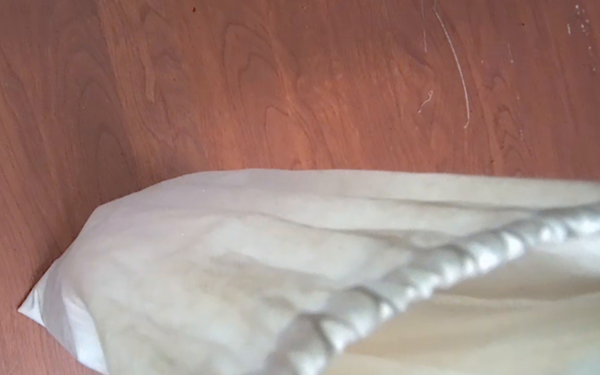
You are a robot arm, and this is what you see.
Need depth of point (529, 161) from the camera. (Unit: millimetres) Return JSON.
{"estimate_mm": 564}
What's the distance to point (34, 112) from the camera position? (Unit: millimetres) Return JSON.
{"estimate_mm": 310}
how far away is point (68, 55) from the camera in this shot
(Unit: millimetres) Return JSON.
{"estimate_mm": 326}
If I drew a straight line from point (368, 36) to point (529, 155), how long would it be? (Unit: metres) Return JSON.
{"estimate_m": 0.214}
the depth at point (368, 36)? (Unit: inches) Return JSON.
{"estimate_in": 18.7}
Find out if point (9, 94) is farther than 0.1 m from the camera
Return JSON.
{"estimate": true}
